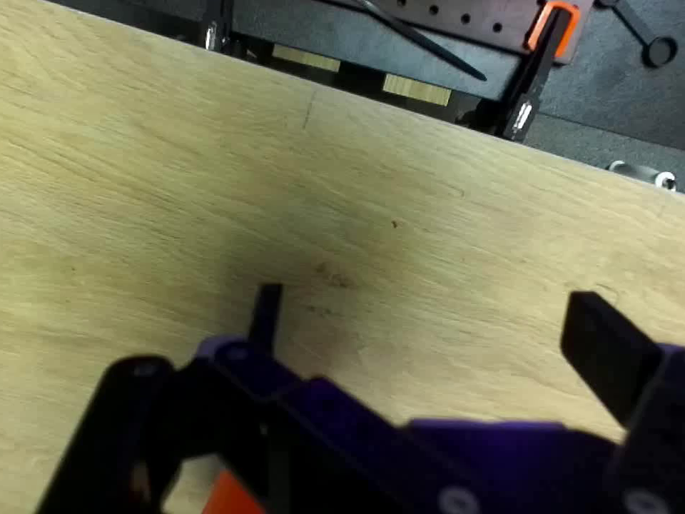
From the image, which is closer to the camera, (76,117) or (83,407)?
(76,117)

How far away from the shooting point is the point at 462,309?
373 millimetres

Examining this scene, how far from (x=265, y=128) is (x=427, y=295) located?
6.24 inches

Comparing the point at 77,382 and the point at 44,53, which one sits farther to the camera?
the point at 77,382

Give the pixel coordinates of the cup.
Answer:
(232,497)

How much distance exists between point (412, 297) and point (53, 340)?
0.26 m

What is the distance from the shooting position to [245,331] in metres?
0.38

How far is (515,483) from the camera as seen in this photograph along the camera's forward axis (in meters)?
0.08

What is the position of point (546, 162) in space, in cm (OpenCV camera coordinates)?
(13.1, -6.1, 34.6)

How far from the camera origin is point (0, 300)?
0.36 m

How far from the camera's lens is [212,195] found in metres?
0.35

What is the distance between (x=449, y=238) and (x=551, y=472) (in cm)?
27.8

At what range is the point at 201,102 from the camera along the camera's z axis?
32.9 cm

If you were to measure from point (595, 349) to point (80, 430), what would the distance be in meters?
0.13

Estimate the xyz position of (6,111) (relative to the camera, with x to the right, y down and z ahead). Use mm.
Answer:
(-217, -94, 328)

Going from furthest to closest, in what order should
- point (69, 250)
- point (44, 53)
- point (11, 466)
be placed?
point (11, 466)
point (69, 250)
point (44, 53)

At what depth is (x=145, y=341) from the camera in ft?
1.23

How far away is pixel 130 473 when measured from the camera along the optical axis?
3.13 inches
